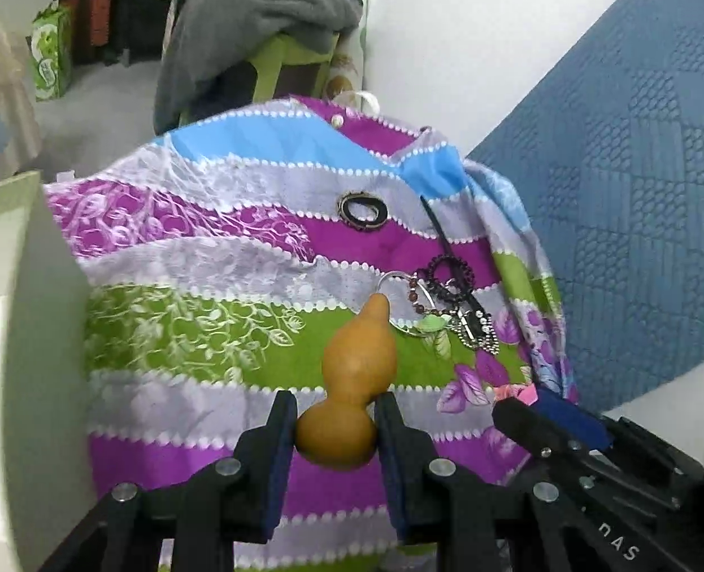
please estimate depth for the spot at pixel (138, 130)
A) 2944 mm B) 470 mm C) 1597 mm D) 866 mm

D

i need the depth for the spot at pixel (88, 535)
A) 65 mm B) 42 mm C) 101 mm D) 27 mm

B

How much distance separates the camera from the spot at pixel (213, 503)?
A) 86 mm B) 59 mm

B

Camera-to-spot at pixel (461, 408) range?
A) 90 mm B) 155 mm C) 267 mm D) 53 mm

C

